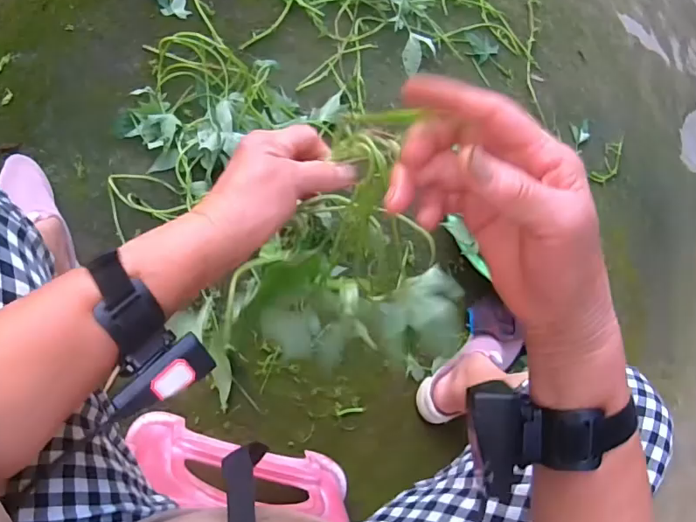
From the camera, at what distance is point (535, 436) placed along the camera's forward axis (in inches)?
11.91

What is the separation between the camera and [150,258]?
0.307m

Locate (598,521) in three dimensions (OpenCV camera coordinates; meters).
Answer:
(0.159, 0.147, 0.274)

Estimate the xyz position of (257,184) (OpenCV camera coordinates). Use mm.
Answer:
(-57, -49, 343)

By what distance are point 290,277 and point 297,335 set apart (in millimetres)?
54

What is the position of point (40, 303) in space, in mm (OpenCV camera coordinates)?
(-170, 21, 265)

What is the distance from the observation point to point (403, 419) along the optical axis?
852 mm

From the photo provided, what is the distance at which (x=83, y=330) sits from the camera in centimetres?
27.4

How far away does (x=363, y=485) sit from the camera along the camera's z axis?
0.832 meters

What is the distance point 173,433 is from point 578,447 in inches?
22.44

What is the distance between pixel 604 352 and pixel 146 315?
0.874ft

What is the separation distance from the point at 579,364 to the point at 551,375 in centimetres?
2.2

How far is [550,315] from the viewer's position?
27.8cm

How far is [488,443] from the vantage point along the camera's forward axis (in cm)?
30.8

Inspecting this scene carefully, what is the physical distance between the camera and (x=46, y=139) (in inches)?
31.01

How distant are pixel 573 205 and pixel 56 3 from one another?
968 mm

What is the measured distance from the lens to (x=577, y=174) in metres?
0.260

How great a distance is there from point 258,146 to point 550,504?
0.307 meters
